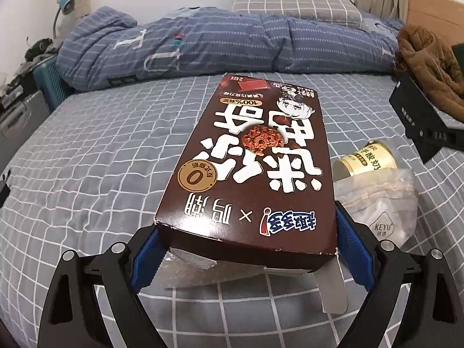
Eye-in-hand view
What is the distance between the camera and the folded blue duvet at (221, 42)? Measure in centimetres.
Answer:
Close to 59.0 centimetres.
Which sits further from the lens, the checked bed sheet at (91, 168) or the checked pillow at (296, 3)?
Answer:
The checked pillow, I'd say.
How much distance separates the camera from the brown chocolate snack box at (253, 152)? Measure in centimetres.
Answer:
The brown chocolate snack box at (253, 152) sits about 11.7 centimetres away.
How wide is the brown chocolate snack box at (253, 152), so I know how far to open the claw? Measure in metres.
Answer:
Roughly 0.088 metres.
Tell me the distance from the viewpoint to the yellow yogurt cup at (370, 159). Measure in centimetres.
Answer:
About 19.7 centimetres from the camera.
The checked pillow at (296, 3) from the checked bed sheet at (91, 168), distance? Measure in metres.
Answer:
My estimate is 0.968 metres.
